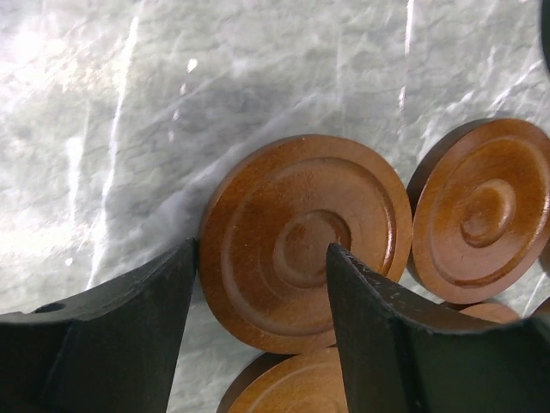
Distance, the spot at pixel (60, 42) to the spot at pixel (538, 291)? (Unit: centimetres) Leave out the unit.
31.5

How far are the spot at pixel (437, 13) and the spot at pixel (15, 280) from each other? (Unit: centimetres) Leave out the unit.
22.1

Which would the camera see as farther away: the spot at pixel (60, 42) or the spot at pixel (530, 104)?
spot at pixel (530, 104)

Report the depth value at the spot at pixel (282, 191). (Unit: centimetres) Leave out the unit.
14.9

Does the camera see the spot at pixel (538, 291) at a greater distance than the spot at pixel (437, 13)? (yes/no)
Yes.

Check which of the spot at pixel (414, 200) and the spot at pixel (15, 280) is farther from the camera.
spot at pixel (414, 200)

